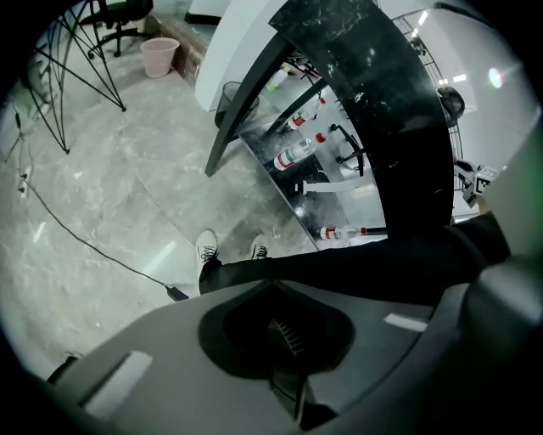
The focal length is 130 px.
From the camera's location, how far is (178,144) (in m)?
0.560

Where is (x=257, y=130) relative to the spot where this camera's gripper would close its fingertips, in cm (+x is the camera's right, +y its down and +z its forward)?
(-6.6, -40.5, 35.5)

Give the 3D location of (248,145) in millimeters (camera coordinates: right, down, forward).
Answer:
(-86, -259, 432)

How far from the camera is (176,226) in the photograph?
539 mm

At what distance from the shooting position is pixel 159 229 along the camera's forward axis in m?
0.494

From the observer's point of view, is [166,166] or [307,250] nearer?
[166,166]

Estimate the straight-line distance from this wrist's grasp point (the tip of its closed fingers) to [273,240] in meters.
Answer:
0.748

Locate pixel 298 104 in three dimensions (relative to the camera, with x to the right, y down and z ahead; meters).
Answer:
(0.130, -0.549, 0.508)

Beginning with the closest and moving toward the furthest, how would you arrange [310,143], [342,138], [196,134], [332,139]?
1. [310,143]
2. [196,134]
3. [332,139]
4. [342,138]

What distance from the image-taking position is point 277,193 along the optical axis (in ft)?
2.971

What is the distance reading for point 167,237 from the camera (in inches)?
20.13

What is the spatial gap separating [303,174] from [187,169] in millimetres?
601

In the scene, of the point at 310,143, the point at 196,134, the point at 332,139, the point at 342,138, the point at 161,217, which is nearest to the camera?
the point at 310,143

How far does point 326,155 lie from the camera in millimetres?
891

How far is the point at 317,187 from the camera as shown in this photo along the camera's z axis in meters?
0.502

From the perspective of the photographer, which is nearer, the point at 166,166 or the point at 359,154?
the point at 166,166

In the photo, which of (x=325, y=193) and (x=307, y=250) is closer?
(x=325, y=193)

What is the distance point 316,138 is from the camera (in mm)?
340

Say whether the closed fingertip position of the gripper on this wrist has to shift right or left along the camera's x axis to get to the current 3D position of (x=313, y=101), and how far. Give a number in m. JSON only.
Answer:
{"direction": "right", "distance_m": 0.180}

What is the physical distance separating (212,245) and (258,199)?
0.401 metres

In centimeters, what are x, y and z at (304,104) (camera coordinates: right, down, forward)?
(16.0, -55.3, 50.7)

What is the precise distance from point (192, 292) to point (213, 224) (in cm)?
37.5

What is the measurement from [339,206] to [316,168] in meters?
0.294

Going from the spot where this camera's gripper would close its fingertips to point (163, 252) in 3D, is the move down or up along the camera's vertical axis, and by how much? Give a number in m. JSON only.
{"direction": "down", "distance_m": 0.119}

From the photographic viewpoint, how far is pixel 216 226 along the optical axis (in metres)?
0.653

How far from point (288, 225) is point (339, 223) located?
35.6 cm

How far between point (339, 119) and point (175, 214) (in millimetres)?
1873
